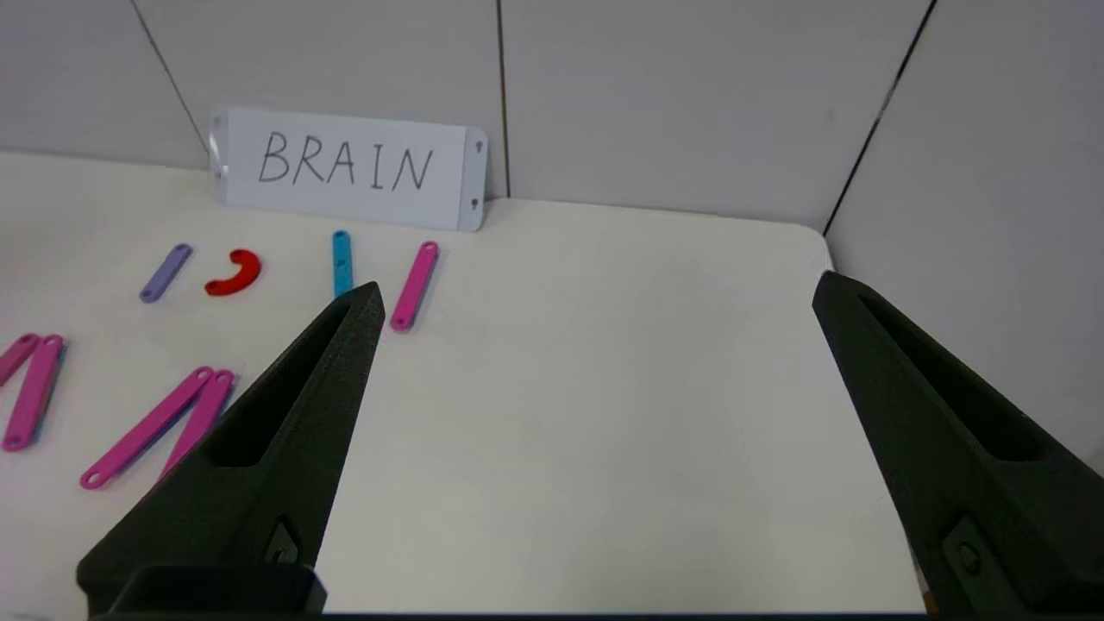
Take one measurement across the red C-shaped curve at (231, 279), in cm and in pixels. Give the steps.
Real span ≈ 6.1 cm
Opposite edges: (220, 295), (252, 253)
Span in the image = √((252 - 220)² + (295 - 253)²) = 53 px
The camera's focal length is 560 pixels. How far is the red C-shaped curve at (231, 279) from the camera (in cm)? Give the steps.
Distance = focal length × real span / span in the image = 560 × 6.1 / 53 = 64.5 cm
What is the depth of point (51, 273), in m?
0.617
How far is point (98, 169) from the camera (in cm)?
74.4
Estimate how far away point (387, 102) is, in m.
0.635
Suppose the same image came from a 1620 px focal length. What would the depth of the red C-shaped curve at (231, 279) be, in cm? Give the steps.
Distance = focal length × real span / span in the image = 1620 × 6.1 / 53 = 186.5 cm
